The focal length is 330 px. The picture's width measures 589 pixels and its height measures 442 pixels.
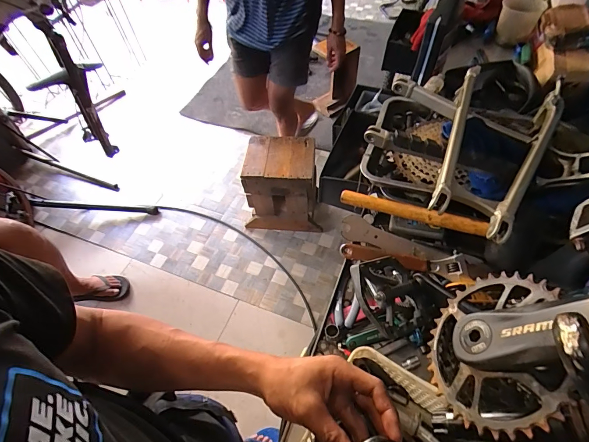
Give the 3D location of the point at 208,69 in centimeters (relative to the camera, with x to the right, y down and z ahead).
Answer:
(-64.5, -114.0, 251.9)

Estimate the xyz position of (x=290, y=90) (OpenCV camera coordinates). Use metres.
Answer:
(-0.017, -0.505, 1.302)

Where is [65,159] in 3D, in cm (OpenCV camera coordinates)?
(-145.5, -38.9, 211.5)

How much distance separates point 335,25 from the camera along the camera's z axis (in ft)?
3.864

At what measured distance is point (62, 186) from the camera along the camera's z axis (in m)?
1.939

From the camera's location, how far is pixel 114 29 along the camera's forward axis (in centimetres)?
231.9

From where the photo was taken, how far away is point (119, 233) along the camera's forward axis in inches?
68.28

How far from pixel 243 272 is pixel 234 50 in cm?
95.9

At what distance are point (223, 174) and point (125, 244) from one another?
659 millimetres

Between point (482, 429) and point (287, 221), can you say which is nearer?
point (482, 429)

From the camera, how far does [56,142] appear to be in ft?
7.178

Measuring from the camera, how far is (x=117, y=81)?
95.02 inches

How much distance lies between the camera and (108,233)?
5.685ft

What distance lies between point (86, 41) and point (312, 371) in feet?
7.976

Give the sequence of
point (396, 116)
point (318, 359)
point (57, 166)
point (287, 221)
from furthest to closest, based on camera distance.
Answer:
1. point (57, 166)
2. point (287, 221)
3. point (396, 116)
4. point (318, 359)

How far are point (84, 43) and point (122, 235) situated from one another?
123.3 centimetres

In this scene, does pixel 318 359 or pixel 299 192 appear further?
pixel 299 192

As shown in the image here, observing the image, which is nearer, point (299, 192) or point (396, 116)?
point (396, 116)

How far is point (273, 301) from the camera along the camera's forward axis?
1490 mm

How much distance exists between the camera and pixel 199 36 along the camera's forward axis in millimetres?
1248

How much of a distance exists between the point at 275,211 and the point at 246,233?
184 millimetres

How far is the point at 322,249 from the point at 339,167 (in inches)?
26.36

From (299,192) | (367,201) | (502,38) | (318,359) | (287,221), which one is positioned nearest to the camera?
(318,359)
